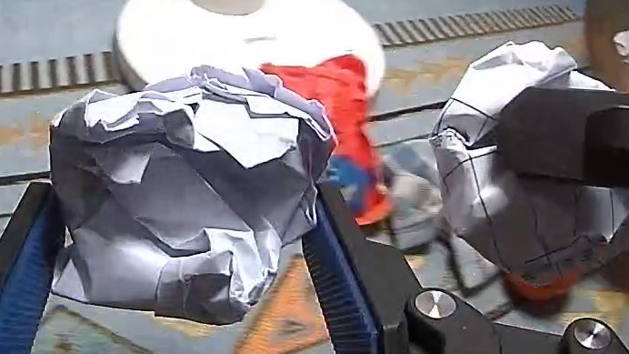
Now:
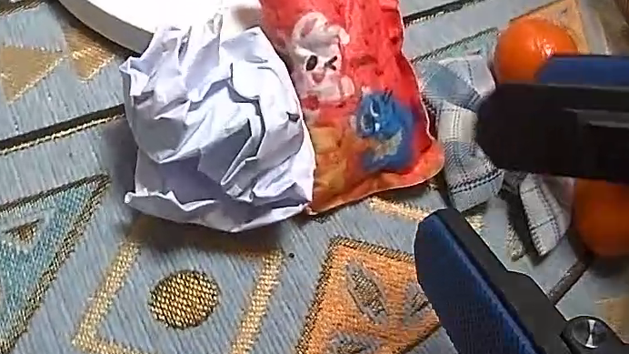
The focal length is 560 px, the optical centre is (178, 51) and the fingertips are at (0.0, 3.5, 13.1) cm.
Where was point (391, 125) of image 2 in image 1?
[346, 179]
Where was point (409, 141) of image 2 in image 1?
[363, 194]
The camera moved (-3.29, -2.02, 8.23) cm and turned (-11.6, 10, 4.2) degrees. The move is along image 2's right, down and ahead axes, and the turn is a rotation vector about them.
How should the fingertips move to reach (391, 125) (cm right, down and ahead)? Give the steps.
Same point in image 1: (346, 179)
Lens distortion: large, but it has little effect on this depth
With the camera's turn undone = (346, 179) rotated by (11.6, -10, -4.2) degrees = (245, 52)
Disparity in x = 245 - 391 = -146 px
Pixels from centre = 245 - 178 = 67 px
Depth = (focal length · move right - pixels from centre · move ahead) / disparity = (560 · (-3.29) - 67 · 8.23) / (-146) = (-1842.4 - 551.41) / (-146) = -2393.81 / (-146) = 16.4 cm
Right of the camera ≈ 6.6 cm
Down from the camera ≈ 2.3 cm
Offset = (right, down, depth) - fingertips = (6.6, 2.3, 16.4) - (0.0, 3.5, 13.1) = (6.6, -1.2, 3.3) cm
Would the fingertips close on that exact spot? no
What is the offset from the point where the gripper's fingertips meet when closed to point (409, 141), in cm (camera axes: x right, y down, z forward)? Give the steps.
Same point in image 1: (363, 194)
Lens distortion: large, but it has little effect on this depth
With the camera's turn undone = (363, 194) rotated by (11.6, -10, -4.2) degrees = (261, 65)
Disparity in x = 261 - 409 = -148 px
Pixels from centre = 261 - 178 = 83 px
Depth = (focal length · move right - pixels from centre · move ahead) / disparity = (560 · (-3.29) - 83 · 8.23) / (-148) = (-1842.4 - 683.09) / (-148) = -2525.49 / (-148) = 17.1 cm
Right of the camera ≈ 7.6 cm
Down from the camera ≈ 2.9 cm
Offset = (right, down, depth) - fingertips = (7.6, 2.9, 17.1) - (0.0, 3.5, 13.1) = (7.6, -0.6, 4.0) cm
Would the fingertips close on that exact spot? no
